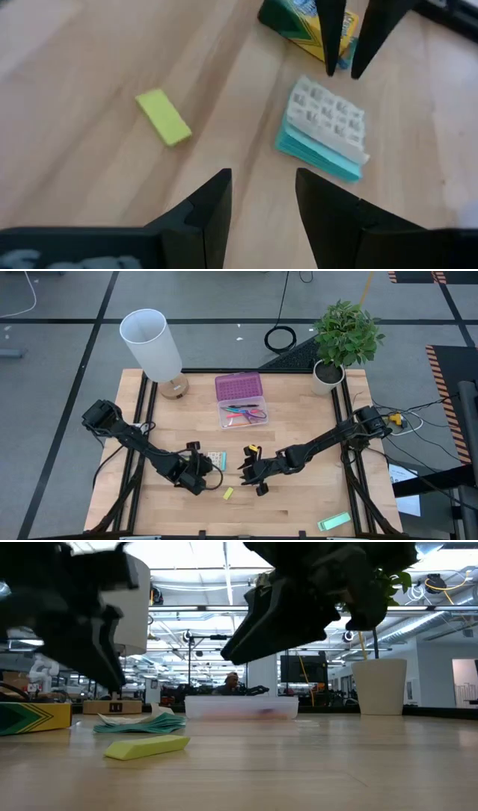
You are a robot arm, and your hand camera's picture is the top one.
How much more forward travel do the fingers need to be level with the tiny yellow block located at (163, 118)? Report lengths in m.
0.074 m

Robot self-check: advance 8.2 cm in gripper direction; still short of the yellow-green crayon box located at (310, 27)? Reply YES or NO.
YES

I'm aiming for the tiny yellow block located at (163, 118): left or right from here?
left

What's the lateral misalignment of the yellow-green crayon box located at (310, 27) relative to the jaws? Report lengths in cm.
6.0 cm right

